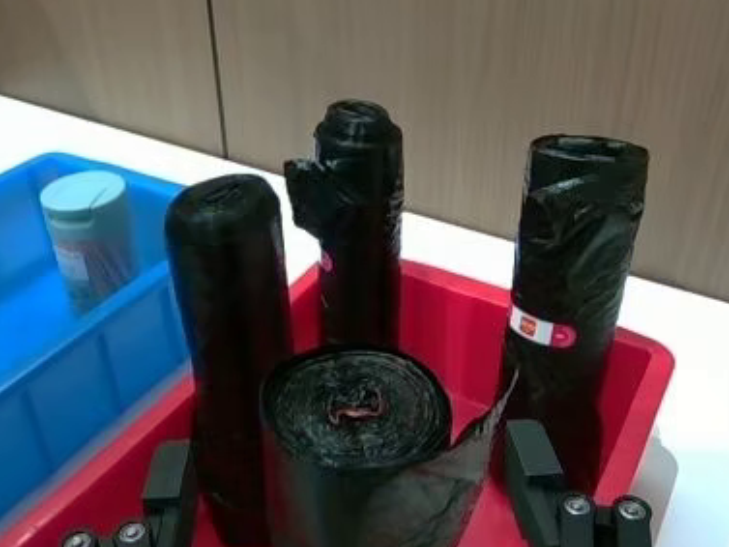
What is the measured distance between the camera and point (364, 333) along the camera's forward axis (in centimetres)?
37.3

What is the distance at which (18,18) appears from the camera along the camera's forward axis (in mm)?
709

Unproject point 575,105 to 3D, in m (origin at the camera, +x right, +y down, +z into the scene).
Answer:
(0.131, -0.105, 0.474)

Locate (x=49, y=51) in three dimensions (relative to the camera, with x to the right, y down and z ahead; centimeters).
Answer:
(-30.6, -21.6, 71.0)

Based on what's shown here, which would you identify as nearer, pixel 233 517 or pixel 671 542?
pixel 233 517

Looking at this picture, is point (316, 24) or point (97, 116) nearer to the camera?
point (316, 24)

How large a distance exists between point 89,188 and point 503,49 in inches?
10.59

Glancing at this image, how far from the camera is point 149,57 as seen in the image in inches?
25.37

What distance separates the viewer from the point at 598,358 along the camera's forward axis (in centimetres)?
32.1

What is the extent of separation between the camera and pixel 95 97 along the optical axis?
71.0 cm

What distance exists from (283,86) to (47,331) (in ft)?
0.842

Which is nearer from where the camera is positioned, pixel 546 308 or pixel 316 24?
pixel 546 308

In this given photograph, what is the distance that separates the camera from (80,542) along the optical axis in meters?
0.136

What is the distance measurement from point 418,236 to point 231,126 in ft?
0.651

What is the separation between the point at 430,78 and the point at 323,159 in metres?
0.210

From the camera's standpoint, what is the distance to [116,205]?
0.431 metres

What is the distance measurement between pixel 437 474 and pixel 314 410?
3.2cm

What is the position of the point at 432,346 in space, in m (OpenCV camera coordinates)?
(0.035, 0.038, 0.404)

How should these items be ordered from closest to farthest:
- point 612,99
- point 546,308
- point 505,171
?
1. point 546,308
2. point 612,99
3. point 505,171

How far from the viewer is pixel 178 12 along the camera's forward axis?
0.601 m

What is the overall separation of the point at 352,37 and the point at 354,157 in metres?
0.237

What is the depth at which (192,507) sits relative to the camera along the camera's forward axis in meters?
0.153

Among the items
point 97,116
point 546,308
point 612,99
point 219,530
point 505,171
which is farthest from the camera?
point 97,116
